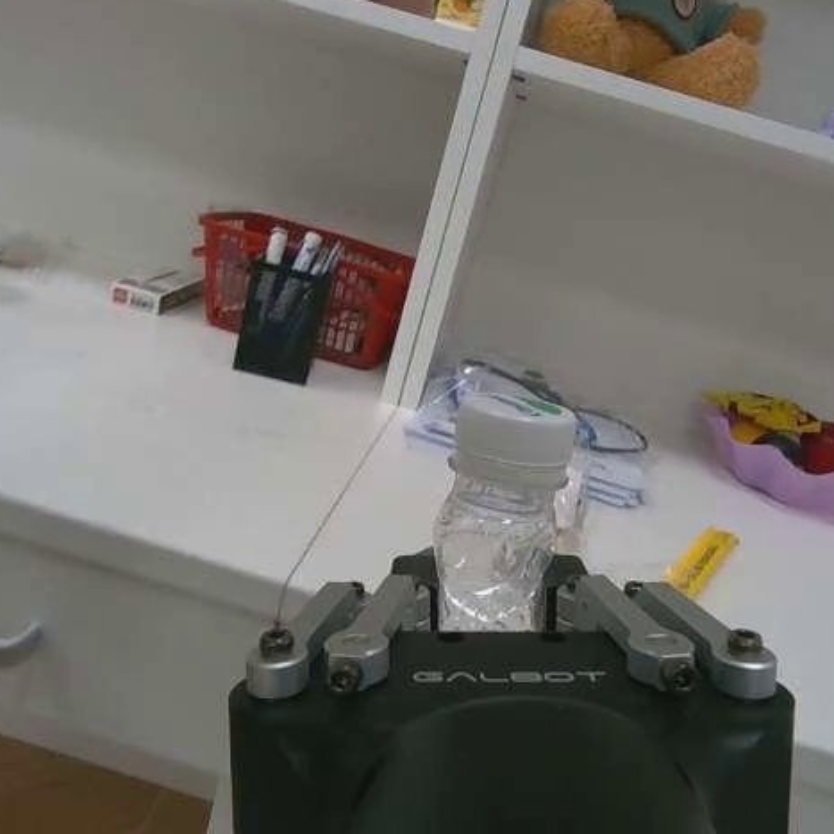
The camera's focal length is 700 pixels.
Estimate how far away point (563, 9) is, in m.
0.600
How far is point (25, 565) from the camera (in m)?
0.404
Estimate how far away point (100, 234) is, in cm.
93.4
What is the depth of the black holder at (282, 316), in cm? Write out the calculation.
Physical size ≈ 10.1 cm
Edge pixels: (269, 375), (292, 273)
Apparent size = √((292 − 269)² + (375 − 273)²) = 105 px
Distance from the camera = focal length × physical size / apparent size = 700 × 10.1 / 105 = 67.3 cm
